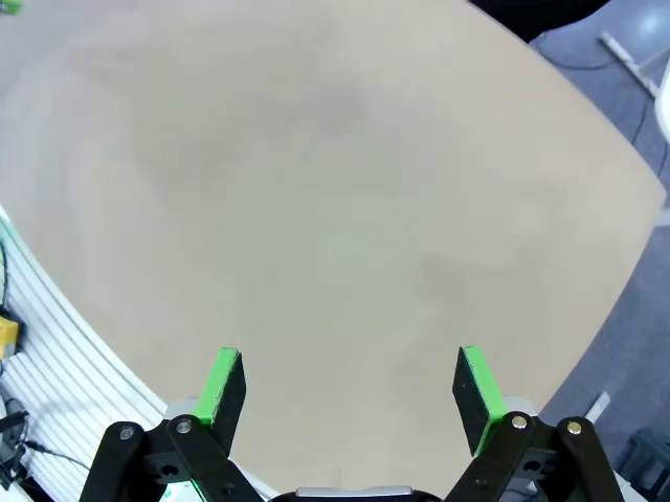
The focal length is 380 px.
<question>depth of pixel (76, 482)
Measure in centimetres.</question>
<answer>53 cm.</answer>
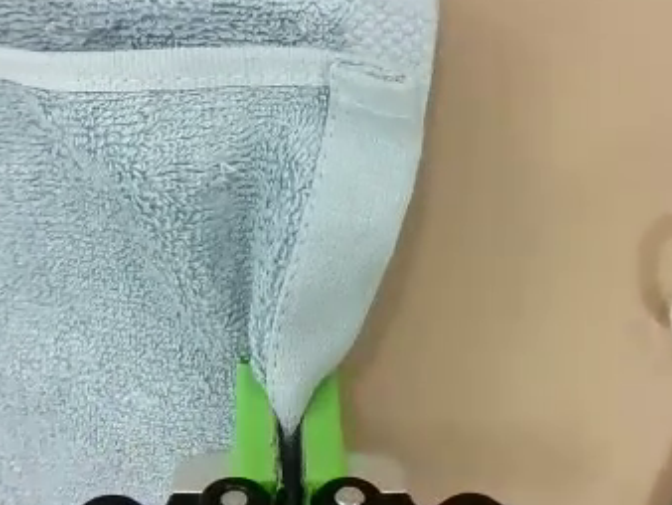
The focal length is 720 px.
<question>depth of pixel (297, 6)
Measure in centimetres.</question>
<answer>14 cm.</answer>
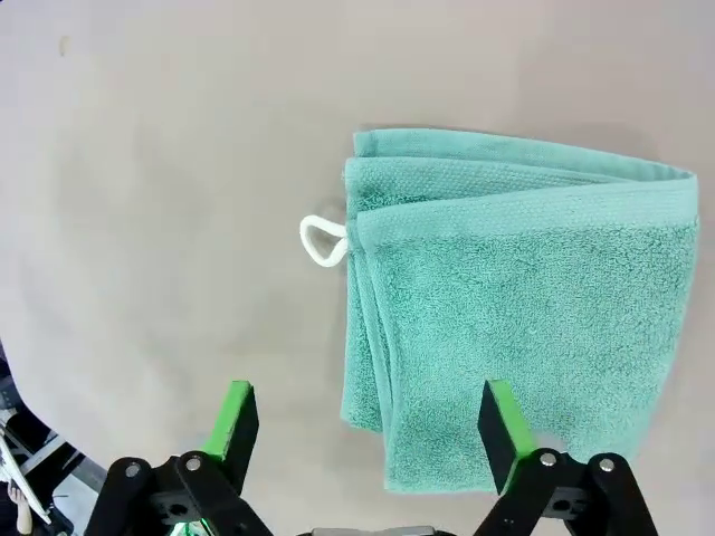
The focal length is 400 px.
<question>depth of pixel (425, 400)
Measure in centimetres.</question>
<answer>21 cm.</answer>
